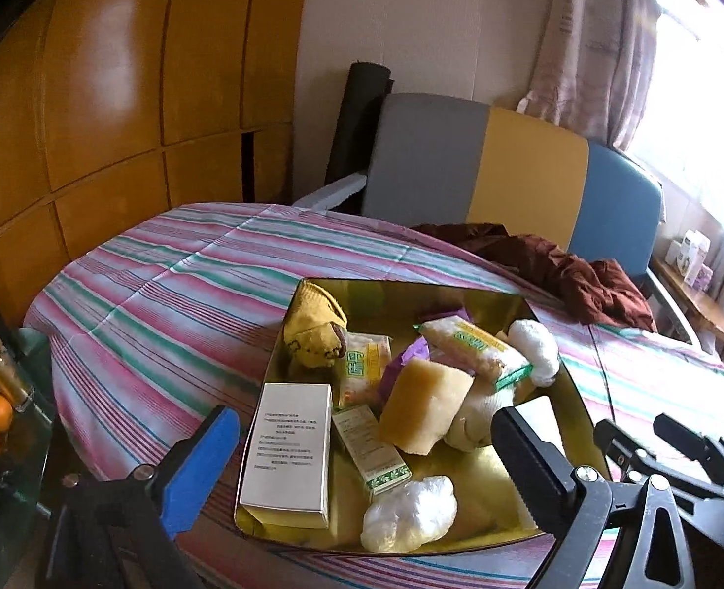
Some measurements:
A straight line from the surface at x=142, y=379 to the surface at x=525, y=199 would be 1066mm long.
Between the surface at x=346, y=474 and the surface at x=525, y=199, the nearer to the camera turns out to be the surface at x=346, y=474.
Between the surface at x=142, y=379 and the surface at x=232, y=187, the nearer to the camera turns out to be the surface at x=142, y=379.
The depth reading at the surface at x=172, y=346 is 299mm.
